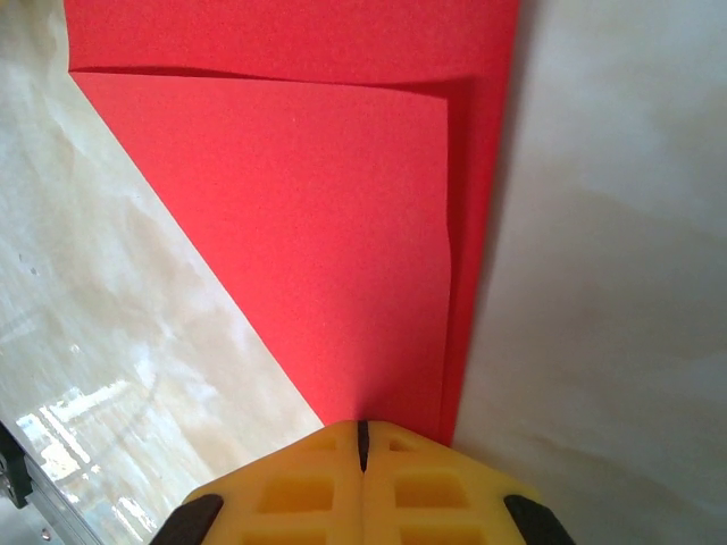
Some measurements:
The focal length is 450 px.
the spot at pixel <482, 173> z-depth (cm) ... 6.1
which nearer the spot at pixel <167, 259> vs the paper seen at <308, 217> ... paper seen at <308, 217>
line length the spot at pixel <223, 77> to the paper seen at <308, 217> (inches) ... 1.2
